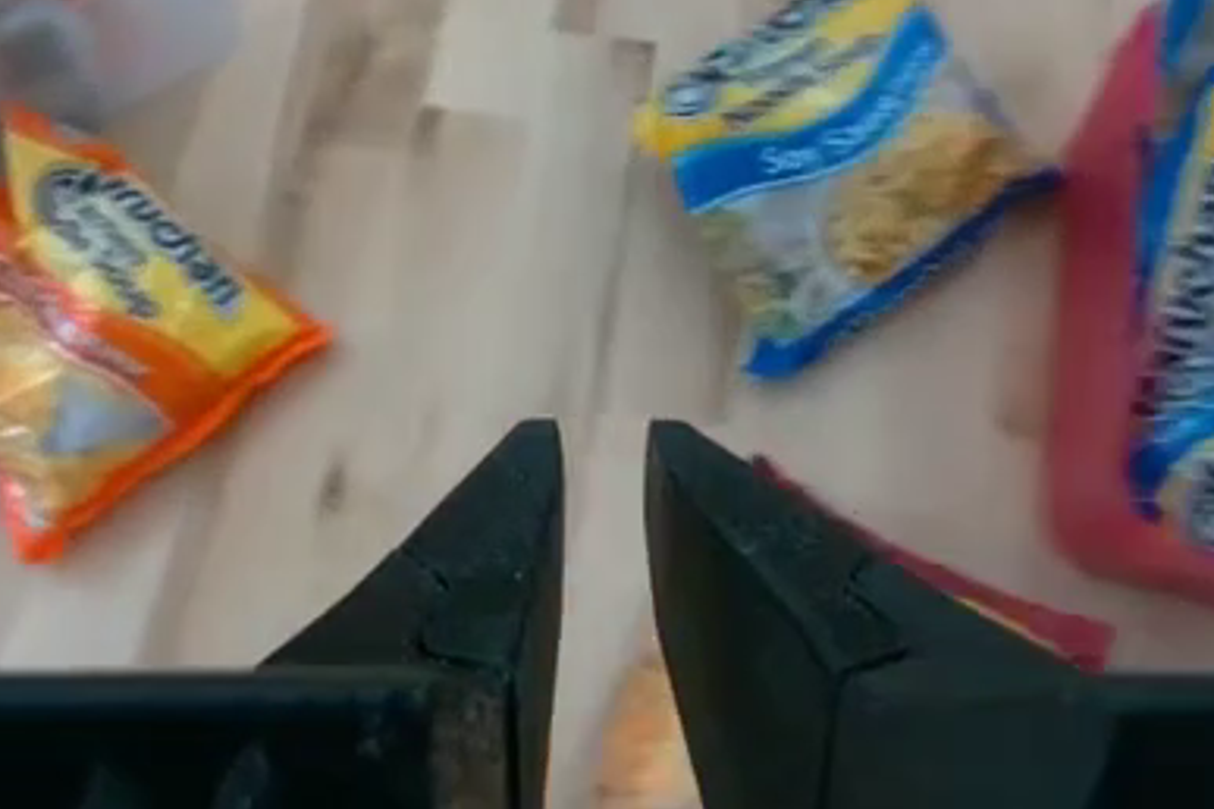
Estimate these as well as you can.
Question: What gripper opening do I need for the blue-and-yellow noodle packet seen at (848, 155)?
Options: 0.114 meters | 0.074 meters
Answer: 0.114 meters

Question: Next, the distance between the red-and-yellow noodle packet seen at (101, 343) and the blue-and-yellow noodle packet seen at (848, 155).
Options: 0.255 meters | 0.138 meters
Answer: 0.255 meters

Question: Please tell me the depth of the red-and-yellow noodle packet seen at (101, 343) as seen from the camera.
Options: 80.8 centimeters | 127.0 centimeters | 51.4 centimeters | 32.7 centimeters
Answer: 32.7 centimeters

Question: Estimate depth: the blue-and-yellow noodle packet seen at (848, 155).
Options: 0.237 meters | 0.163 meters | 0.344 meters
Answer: 0.344 meters

